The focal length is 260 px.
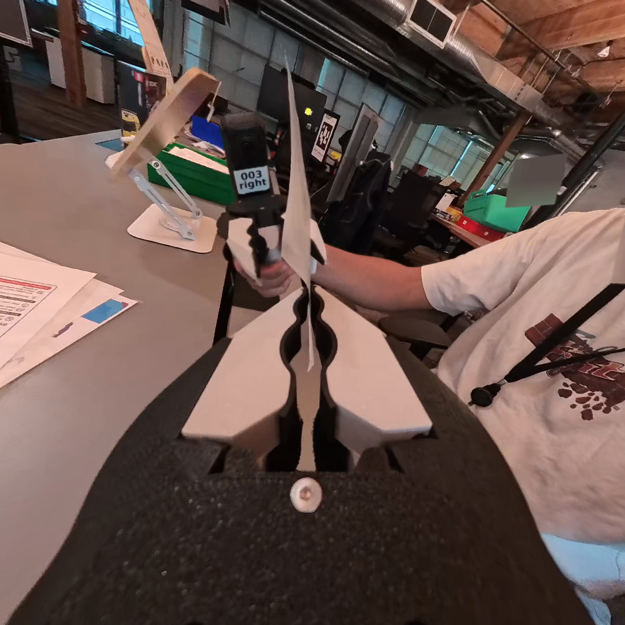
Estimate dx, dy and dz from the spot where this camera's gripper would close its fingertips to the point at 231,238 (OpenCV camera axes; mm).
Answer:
(-77, -56, 97)

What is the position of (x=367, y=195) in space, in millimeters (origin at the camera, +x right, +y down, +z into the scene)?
(283, -607, 1361)

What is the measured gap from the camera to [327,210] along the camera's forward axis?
1.462 metres

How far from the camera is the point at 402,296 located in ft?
1.820

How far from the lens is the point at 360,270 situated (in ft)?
1.754

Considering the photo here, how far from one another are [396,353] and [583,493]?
18.42 inches

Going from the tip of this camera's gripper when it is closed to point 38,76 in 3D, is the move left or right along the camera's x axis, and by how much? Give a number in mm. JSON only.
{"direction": "left", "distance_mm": 4786}

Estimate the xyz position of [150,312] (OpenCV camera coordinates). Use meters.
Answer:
(-0.250, -0.001, 0.405)

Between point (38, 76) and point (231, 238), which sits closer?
point (231, 238)

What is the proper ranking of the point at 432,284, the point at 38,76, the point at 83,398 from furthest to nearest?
the point at 38,76 > the point at 432,284 > the point at 83,398

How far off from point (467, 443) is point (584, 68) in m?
6.912

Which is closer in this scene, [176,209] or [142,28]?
[176,209]

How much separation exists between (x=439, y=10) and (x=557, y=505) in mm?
5468

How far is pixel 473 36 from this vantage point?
4.266 metres

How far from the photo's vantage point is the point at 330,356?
9.2 cm

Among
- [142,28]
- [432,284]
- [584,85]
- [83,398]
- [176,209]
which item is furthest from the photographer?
[584,85]

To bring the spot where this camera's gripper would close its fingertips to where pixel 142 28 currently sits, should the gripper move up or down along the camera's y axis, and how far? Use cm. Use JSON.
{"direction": "up", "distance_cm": 113.7}

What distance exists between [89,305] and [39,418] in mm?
175

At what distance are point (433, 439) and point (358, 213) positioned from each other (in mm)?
1472

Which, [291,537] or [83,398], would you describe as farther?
[83,398]

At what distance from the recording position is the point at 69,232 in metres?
0.484

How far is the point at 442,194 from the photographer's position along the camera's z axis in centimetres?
227.3

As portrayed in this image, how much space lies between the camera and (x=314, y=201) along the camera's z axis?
1.522 meters

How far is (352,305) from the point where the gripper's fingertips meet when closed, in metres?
1.027

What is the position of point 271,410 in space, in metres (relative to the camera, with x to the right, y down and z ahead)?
(-0.011, 0.026, 0.070)

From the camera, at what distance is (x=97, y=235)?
50.7cm
